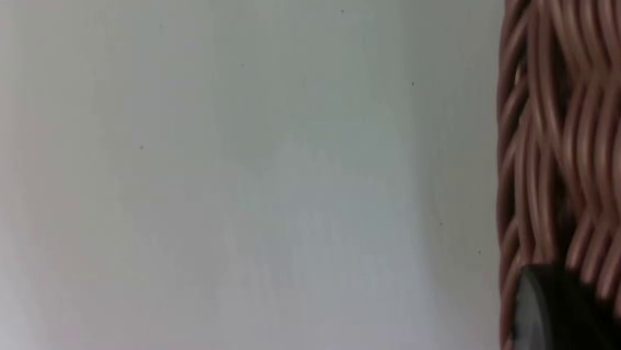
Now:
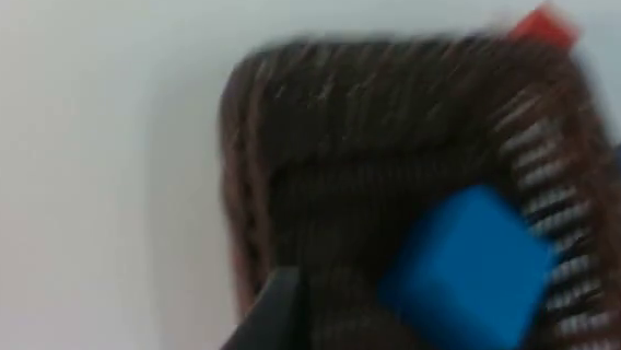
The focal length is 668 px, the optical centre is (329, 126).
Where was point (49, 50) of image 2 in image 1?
out of view
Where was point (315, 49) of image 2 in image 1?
out of view
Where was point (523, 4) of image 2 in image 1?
out of view
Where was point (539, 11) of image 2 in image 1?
out of view
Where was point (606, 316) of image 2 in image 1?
out of view
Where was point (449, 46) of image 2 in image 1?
out of view
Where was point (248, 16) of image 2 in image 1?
out of view
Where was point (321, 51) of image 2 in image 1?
out of view
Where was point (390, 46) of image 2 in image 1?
out of view
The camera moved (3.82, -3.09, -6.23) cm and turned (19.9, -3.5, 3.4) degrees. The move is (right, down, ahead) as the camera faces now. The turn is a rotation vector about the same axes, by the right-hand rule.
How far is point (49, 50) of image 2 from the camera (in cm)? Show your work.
In image 1: out of view, so can't triangulate
Depth ≈ 32.4 cm
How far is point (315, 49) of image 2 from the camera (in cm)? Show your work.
In image 1: out of view, so can't triangulate
Depth ≈ 29.1 cm
